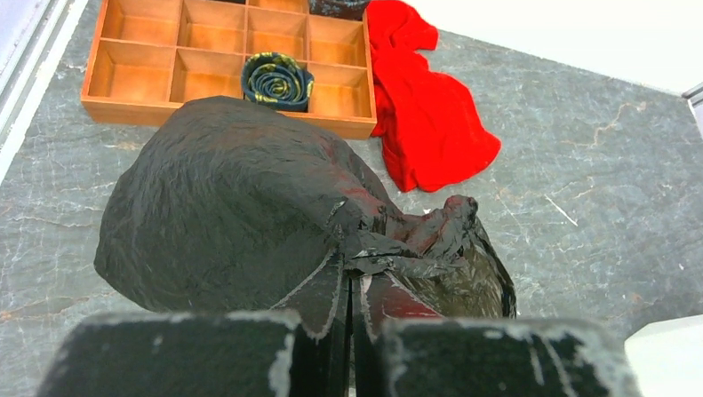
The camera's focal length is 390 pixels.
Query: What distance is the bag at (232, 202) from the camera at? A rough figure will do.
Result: 7 inches
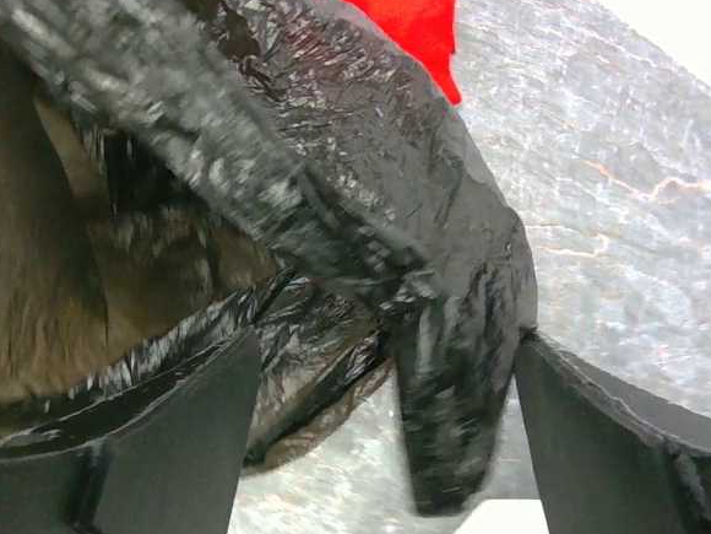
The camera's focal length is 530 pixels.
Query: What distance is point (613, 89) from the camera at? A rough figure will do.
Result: 21 inches
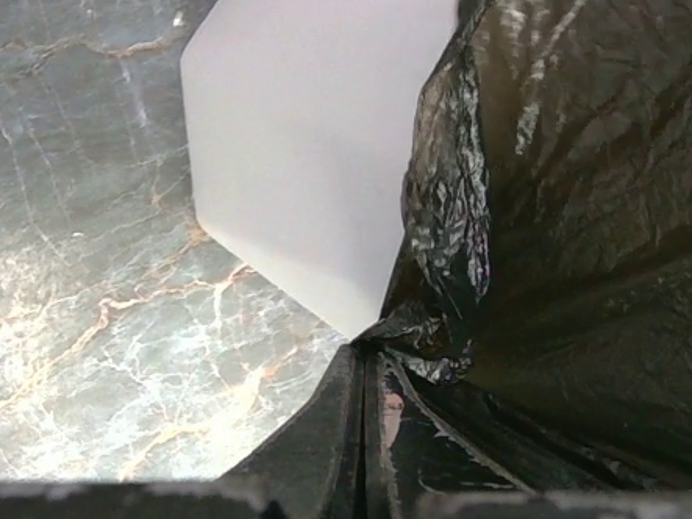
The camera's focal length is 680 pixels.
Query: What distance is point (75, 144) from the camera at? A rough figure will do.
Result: 9 inches
